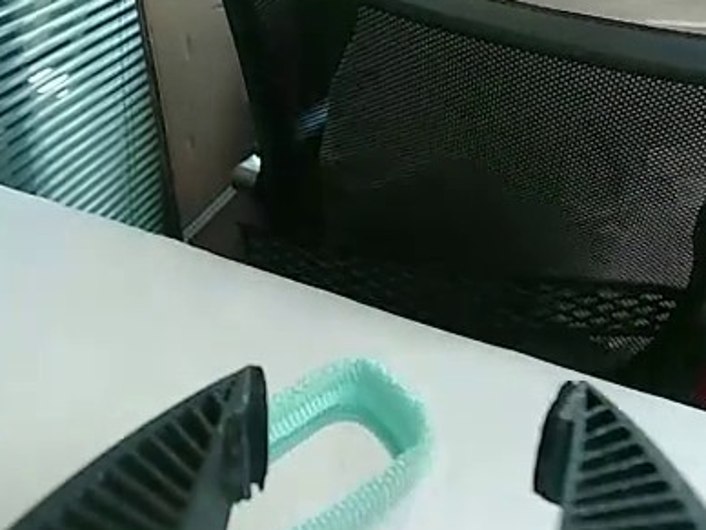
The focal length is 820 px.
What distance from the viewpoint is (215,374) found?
457 mm

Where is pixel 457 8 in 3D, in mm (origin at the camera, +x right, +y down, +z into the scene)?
(63, -155, 500)

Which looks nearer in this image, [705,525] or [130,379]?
[705,525]

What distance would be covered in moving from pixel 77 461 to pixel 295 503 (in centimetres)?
11.0

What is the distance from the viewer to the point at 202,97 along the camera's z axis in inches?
53.63

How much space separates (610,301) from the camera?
0.695 meters

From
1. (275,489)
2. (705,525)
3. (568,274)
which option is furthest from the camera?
(568,274)

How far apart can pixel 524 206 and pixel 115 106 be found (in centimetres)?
85.8

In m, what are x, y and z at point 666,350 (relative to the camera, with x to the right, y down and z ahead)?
(0.267, 0.073, 0.714)

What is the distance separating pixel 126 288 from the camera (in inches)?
19.85

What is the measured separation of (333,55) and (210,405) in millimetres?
517

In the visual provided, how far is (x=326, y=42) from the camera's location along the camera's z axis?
1.977ft

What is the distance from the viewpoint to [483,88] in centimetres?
55.6

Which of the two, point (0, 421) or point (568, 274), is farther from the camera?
point (568, 274)

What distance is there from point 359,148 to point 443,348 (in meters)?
0.230

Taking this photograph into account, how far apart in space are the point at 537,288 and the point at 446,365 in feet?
0.782

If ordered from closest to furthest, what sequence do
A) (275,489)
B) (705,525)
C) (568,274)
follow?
(705,525) → (275,489) → (568,274)

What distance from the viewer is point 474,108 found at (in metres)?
0.570

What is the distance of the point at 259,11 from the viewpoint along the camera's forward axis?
615 mm

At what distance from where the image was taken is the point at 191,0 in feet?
4.057

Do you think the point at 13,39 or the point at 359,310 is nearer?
the point at 359,310

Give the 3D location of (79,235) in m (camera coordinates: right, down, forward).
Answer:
(-0.183, -0.019, 0.540)

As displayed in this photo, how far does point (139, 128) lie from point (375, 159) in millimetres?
805
